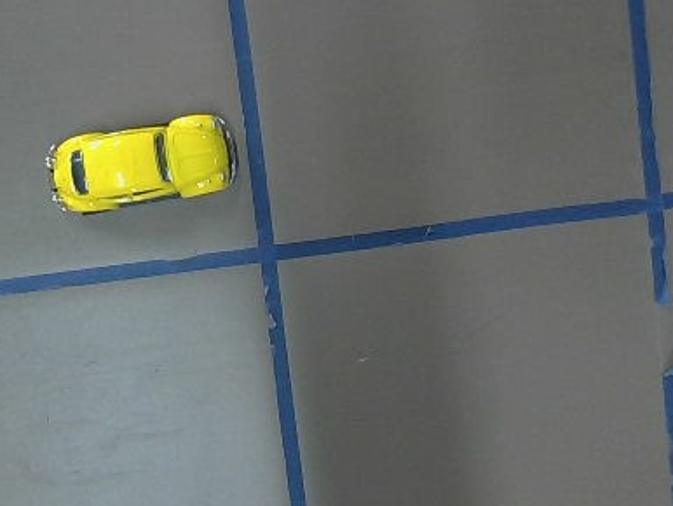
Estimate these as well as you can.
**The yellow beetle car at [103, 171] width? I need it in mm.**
About 42 millimeters

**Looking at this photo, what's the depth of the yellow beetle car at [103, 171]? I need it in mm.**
About 465 millimeters

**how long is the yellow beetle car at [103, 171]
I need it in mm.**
About 112 millimeters

